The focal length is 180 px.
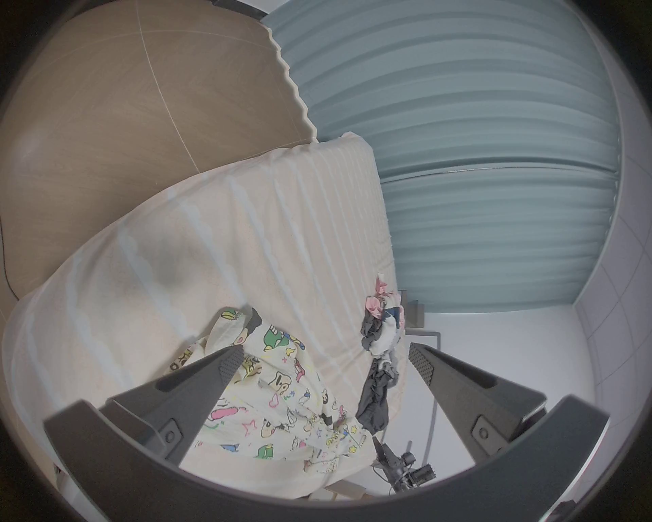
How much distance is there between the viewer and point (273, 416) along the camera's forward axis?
0.18 meters

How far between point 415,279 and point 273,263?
1874mm

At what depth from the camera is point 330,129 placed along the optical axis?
3.800 feet

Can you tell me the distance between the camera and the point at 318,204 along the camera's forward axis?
1.299 ft

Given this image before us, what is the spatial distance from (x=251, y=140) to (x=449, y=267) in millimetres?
1875

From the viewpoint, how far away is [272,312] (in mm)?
258

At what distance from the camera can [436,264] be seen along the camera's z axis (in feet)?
5.10

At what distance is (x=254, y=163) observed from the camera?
0.28 m

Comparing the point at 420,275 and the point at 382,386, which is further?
the point at 420,275

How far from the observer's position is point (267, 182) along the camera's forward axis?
0.27 m

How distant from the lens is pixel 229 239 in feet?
0.67

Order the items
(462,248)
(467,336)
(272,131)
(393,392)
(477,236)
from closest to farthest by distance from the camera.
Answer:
1. (272,131)
2. (393,392)
3. (477,236)
4. (462,248)
5. (467,336)

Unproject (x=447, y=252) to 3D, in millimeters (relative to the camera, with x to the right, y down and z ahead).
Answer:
(1125, -80, 1423)

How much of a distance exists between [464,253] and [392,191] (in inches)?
34.79

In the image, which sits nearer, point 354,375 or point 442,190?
point 354,375

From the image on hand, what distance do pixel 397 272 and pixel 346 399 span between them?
5.113ft

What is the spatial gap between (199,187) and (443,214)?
5.102 ft

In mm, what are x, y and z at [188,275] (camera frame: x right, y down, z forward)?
(-142, 15, 156)

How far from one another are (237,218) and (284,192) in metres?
0.12

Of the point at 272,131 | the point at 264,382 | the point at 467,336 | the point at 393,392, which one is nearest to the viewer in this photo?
the point at 264,382

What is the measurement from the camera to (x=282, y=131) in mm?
916

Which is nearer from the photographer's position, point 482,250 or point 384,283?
point 384,283

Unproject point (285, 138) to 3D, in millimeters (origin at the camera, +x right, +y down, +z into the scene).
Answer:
(-248, -753, 938)
